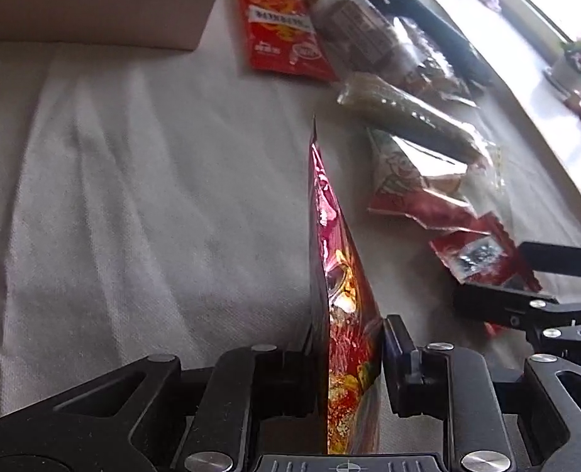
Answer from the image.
Nearer to camera: the surface at (352, 348), or the surface at (162, 191)?
A) the surface at (352, 348) B) the surface at (162, 191)
A
Compute the depth of the surface at (162, 20) in camera coordinates.
A) 25.1 cm B) 15.5 cm C) 9.5 cm
A
Tell me how far into the scene the surface at (17, 28) sits, measured from the camera.
A) 21.7 cm B) 46.9 cm
A
For this photo, is the surface at (531, 95) or the surface at (96, 124) closer to the camera?
A) the surface at (531, 95) B) the surface at (96, 124)
B
how far away is the surface at (167, 262) from the camera in this shot
A) 9.7 cm B) 18.8 cm
B
Calculate the distance from the surface at (162, 191) to the surface at (531, 95).
A) 91.5 cm B) 57.0 cm C) 146.8 cm D) 235.5 cm
D
